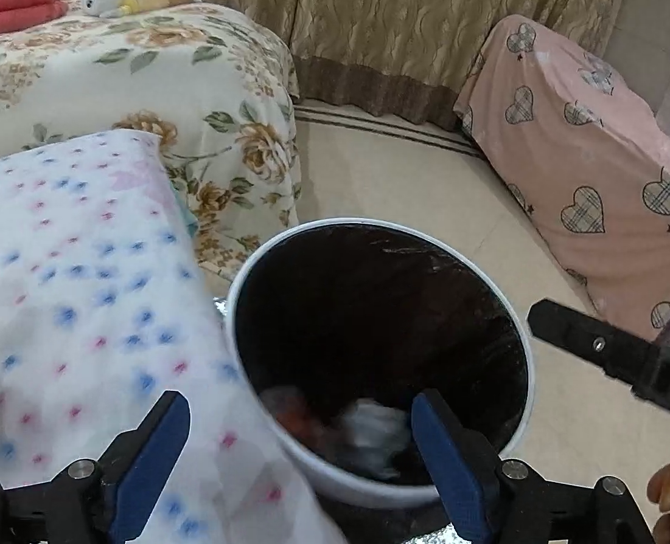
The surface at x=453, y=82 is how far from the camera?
176.1 centimeters
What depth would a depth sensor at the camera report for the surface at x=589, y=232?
112.8 centimeters
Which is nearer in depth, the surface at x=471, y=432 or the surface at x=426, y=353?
the surface at x=471, y=432
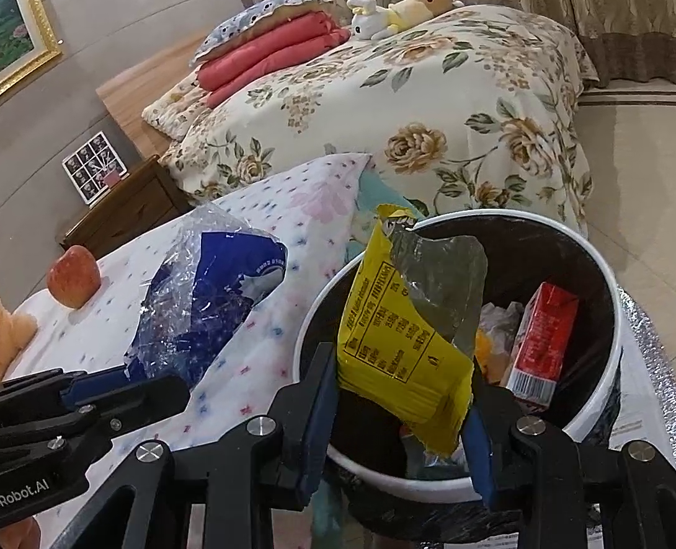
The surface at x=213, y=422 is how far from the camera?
20.5 centimeters
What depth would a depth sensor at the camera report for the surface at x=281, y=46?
123.6 centimeters
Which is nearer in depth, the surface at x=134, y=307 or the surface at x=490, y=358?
the surface at x=490, y=358
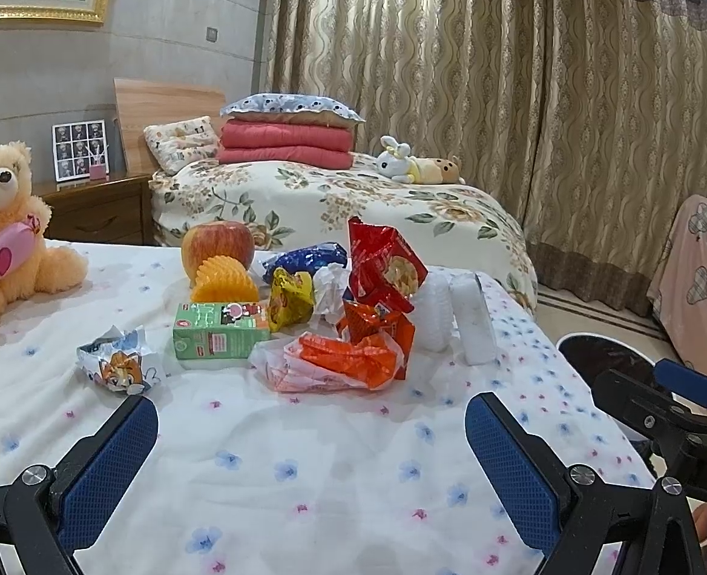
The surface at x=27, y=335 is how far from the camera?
26.7 centimeters
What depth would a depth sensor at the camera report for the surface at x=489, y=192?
195.2 centimeters
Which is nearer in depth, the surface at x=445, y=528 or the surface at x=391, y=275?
the surface at x=445, y=528
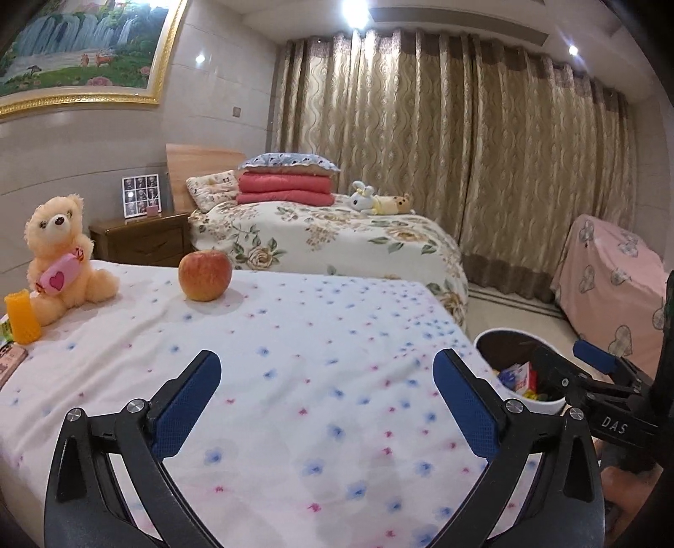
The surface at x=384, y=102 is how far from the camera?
177.8 centimeters
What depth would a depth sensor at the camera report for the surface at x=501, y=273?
178.0 centimeters
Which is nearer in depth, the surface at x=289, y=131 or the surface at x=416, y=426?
the surface at x=416, y=426
